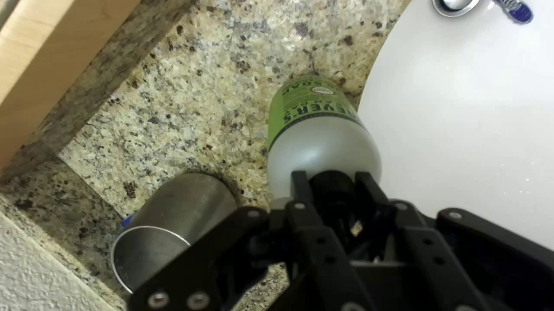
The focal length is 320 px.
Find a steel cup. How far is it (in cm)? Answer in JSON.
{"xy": [173, 225], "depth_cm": 23.4}
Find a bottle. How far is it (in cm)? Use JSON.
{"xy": [318, 138], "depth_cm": 16.8}
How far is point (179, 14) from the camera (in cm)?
27.3
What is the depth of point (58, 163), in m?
0.349
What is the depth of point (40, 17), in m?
0.154
